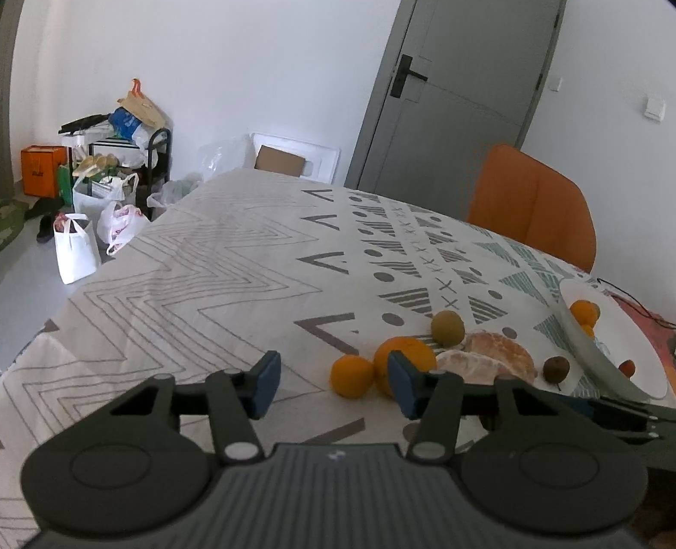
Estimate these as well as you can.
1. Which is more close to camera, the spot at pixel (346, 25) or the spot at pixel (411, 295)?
The spot at pixel (411, 295)
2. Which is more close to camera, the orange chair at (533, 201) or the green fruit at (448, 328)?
The green fruit
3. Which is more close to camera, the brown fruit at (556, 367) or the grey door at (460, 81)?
The brown fruit
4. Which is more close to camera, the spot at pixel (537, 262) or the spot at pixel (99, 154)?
The spot at pixel (537, 262)
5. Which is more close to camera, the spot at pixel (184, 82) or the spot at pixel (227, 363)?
The spot at pixel (227, 363)
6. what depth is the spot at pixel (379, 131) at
1.485 metres
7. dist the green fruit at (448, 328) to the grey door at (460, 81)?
1.592 metres
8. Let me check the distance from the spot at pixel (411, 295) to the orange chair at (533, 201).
0.693 metres
